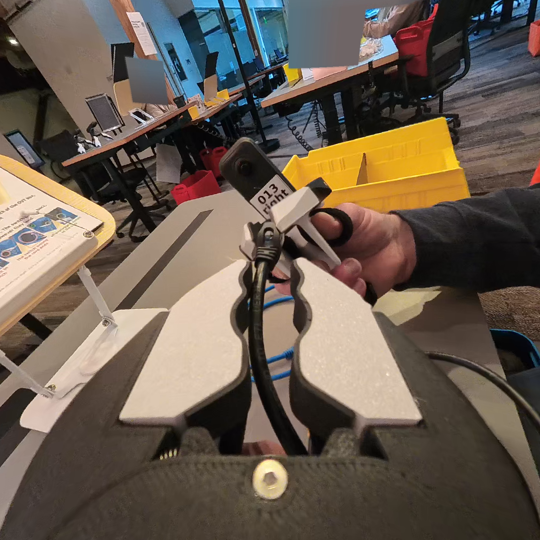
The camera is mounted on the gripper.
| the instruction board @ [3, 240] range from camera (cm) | 37 |
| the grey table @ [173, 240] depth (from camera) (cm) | 76 |
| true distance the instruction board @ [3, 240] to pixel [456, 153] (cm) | 261 |
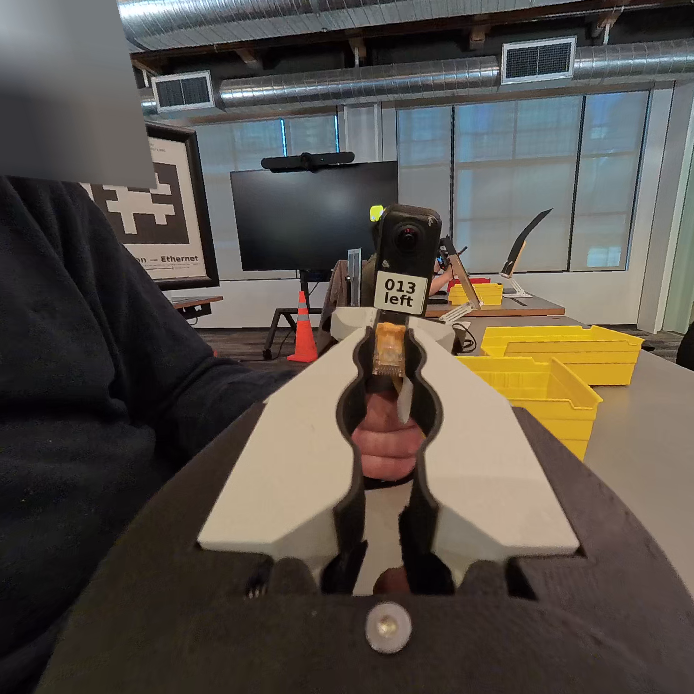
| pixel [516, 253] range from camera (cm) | 222 |
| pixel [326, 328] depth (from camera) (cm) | 24 |
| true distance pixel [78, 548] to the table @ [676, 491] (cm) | 57 |
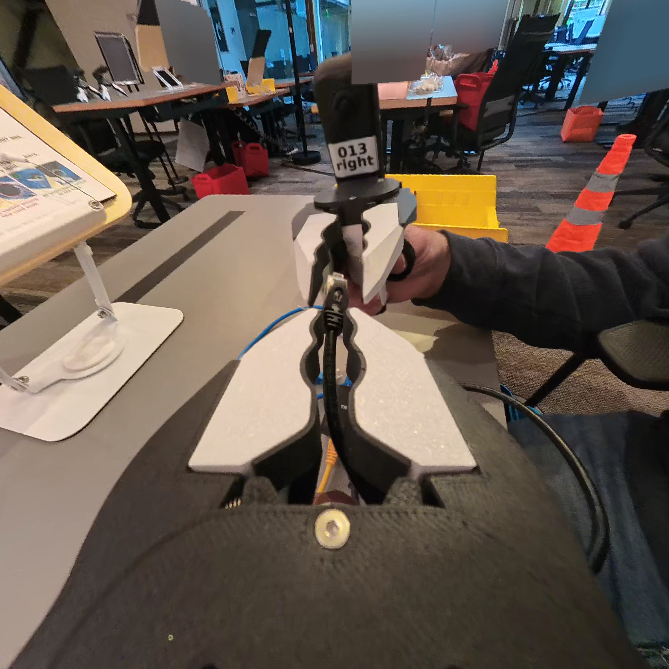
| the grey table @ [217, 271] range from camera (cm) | 54 |
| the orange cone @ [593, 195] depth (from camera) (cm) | 105 |
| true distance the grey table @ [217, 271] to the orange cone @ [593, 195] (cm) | 136 |
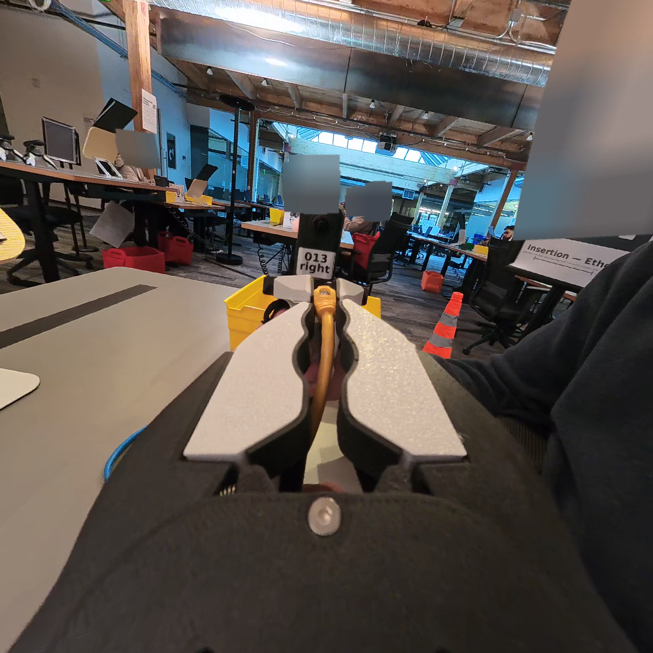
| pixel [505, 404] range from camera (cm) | 37 |
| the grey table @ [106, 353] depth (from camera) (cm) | 44 |
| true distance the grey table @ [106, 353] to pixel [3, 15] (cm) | 800 |
